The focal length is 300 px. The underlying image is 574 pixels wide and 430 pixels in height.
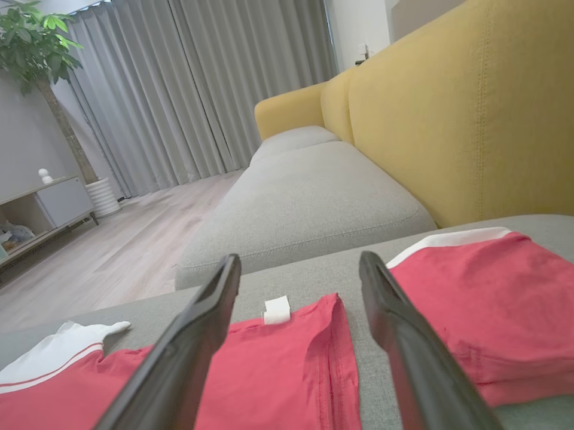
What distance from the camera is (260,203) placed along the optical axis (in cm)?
74.3

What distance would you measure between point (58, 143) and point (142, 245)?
1995 mm

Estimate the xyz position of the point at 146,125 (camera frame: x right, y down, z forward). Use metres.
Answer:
(-1.643, -1.047, 3.555)

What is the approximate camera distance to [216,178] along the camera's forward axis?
3.499m

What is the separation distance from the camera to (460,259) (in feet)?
0.828

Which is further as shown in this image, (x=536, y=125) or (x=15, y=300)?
(x=15, y=300)

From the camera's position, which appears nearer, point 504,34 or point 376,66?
point 504,34

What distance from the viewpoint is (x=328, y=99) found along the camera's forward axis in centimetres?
205.8

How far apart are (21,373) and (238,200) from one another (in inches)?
23.44

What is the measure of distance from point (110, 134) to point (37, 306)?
2.696 m

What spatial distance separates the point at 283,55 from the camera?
3.317 metres

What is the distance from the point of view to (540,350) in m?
0.157

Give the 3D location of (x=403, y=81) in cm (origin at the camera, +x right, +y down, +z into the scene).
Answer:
(27.5, -31.4, 70.6)

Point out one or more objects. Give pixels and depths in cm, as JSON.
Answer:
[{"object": "shorts", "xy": [510, 298], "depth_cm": 20.1}, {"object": "jersey hem", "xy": [295, 359], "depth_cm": 22.9}]

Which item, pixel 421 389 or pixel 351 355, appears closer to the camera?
pixel 421 389

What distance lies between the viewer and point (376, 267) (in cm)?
9.6

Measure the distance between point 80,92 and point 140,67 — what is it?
77.0cm

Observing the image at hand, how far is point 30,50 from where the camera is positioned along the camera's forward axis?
99.05 inches
